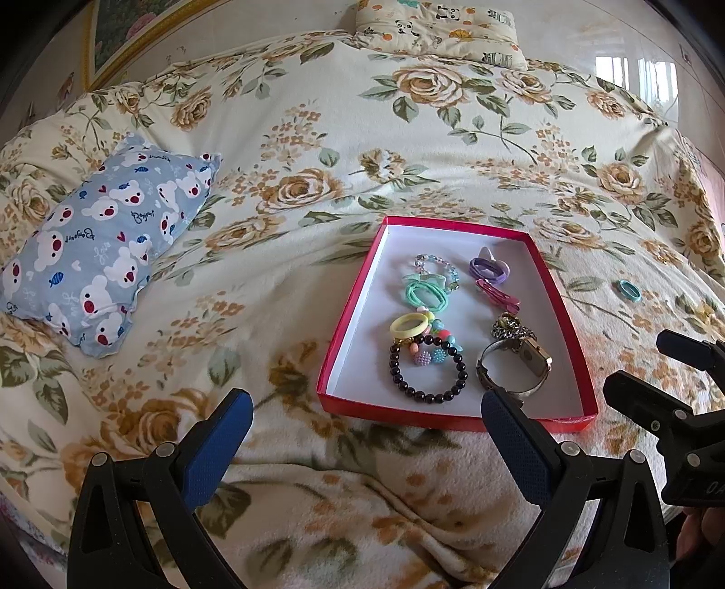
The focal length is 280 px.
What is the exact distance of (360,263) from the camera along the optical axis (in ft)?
1.134

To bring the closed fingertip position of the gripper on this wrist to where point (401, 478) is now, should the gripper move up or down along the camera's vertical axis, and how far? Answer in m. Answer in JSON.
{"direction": "down", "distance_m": 0.088}

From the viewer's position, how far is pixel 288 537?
13.0 cm

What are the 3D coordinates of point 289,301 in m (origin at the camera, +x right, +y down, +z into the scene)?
(-0.089, -0.010, 0.313)

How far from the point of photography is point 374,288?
0.309 meters

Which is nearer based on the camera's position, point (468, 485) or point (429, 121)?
point (468, 485)

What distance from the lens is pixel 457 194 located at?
51.5cm

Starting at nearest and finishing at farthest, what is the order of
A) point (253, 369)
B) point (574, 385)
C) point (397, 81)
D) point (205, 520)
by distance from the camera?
point (205, 520)
point (574, 385)
point (253, 369)
point (397, 81)

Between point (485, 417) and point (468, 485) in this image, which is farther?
point (468, 485)

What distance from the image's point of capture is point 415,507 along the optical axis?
0.526 feet

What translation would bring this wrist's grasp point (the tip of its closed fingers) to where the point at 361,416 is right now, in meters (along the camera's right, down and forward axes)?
(-0.004, 0.041, 0.059)

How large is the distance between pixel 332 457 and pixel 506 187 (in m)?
0.608

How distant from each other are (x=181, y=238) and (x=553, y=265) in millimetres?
719

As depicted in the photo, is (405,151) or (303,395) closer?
(303,395)

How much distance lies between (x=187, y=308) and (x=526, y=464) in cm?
42.1

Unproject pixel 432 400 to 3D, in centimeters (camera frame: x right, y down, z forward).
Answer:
(4.9, 6.8, 19.9)

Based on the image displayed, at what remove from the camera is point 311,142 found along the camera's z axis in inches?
20.69

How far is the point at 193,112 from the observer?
1.645 feet

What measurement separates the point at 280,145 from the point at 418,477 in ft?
2.121

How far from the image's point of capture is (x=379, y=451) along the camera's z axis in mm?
197

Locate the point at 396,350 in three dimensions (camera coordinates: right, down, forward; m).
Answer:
(0.025, 0.035, 0.237)

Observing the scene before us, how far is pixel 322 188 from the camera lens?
54.7 centimetres

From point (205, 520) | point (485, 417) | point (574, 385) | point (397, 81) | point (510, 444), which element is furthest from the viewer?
point (397, 81)

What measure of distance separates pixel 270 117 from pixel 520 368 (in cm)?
67.5

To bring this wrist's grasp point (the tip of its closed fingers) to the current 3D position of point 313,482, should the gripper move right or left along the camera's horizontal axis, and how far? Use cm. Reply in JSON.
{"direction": "left", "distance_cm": 3.9}

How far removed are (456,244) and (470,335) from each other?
6.73 inches

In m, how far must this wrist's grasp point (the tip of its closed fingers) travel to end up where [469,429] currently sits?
0.097
